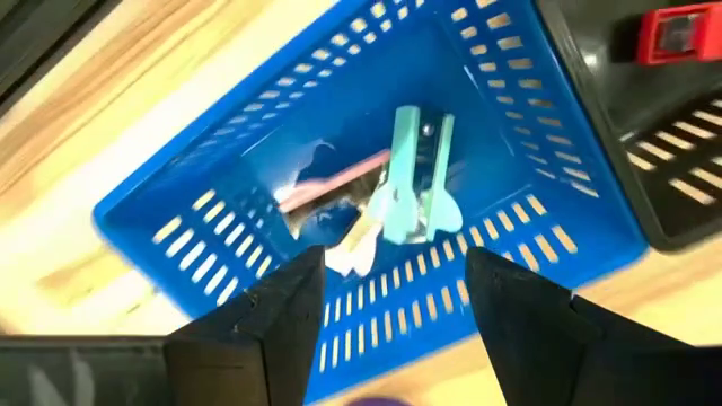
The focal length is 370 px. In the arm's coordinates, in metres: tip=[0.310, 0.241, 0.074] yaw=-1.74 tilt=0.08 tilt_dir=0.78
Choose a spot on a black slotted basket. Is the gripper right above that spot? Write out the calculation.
Black slotted basket: pixel (652, 105)
Where the gripper would land: (395, 221)
Error right in the picture ≈ 0.102 m
Error up in the picture ≈ 0.047 m
Picture right, in the arm's axes = (cos(yaw), sin(yaw)) = (cos(-1.74), sin(-1.74)) = (-0.168, -0.986)
Picture up, in the arm's axes = (-sin(yaw), cos(yaw)) = (0.986, -0.168)
Move = error right × picture right + error up × picture up = 0.102 × (-0.168, -0.986) + 0.047 × (0.986, -0.168) = (0.029, -0.108) m
Target = tip + move = (0.310, 0.241) + (0.029, -0.108) = (0.339, 0.133) m
Length of the move = √(0.029² + (-0.108)²) = 0.112 m
Lined up (within 0.02 m)? 0.112 ≥ 0.02, so no
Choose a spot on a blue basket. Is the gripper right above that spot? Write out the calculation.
Blue basket: pixel (455, 55)
Where the gripper would land: (395, 221)
Error right in the picture ≈ 0.022 m
Error up in the picture ≈ 0.066 m
Picture right, in the arm's axes = (cos(yaw), sin(yaw)) = (cos(-1.74), sin(-1.74)) = (-0.168, -0.986)
Picture up, in the arm's axes = (-sin(yaw), cos(yaw)) = (0.986, -0.168)
Move = error right × picture right + error up × picture up = 0.022 × (-0.168, -0.986) + 0.066 × (0.986, -0.168) = (0.061, -0.033) m
Target = tip + move = (0.310, 0.241) + (0.061, -0.033) = (0.371, 0.208) m
Length of the move = √(0.061² + (-0.033)²) = 0.069 m
Lined up (within 0.02 m)? 0.069 ≥ 0.02, so no
